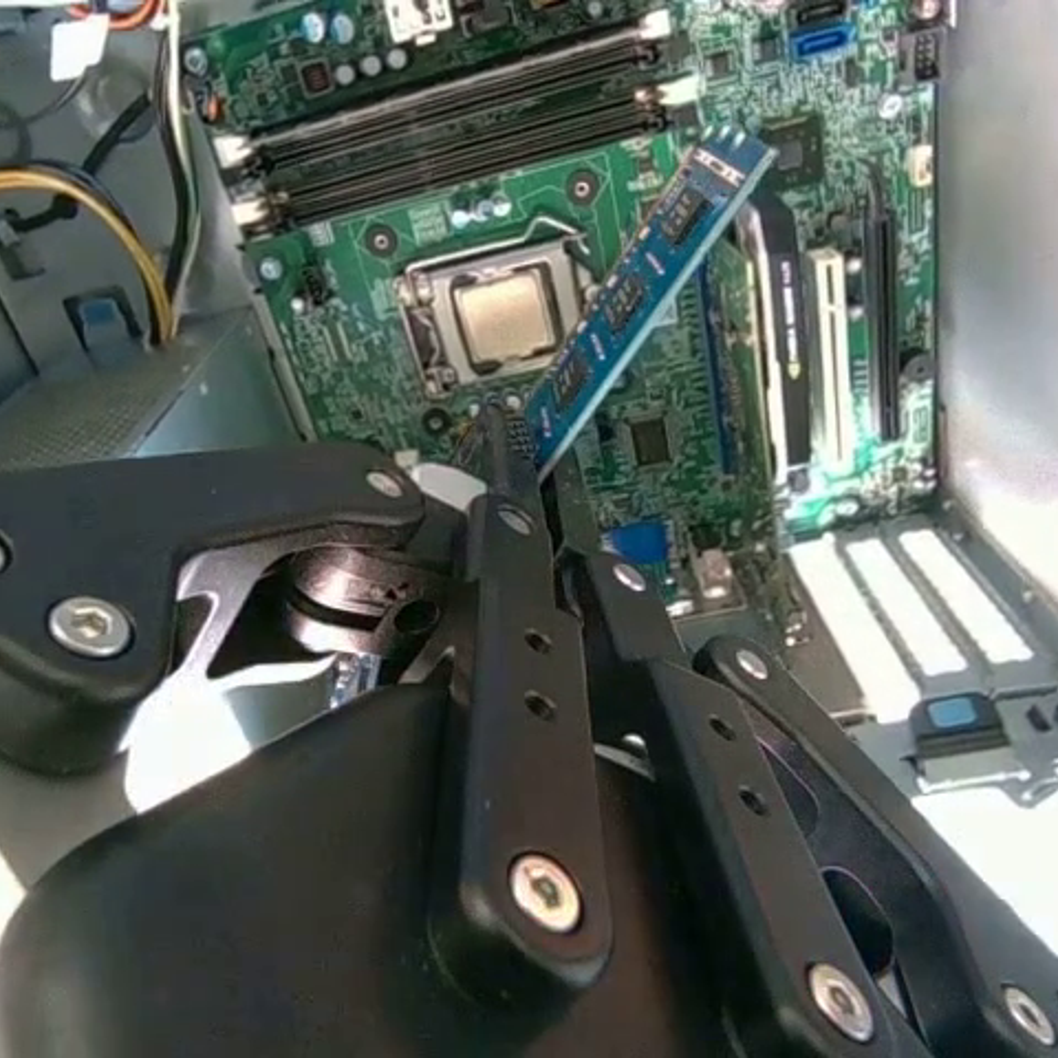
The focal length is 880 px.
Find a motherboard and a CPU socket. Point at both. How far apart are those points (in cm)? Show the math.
Motherboard: pixel (446, 166), depth ~ 30.6 cm
CPU socket: pixel (490, 309), depth ~ 32.9 cm
Difference across the image ~ 4.8 cm
Depth difference = 32.9 - 30.6 = 2.3 cm
Total distance = sqrt(difference across the image**2 + depth difference**2) = sqrt(4.8**2 + 2.3**2) = 5.3 cm
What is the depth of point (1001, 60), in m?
0.254
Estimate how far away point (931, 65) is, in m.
0.281
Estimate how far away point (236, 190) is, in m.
0.307
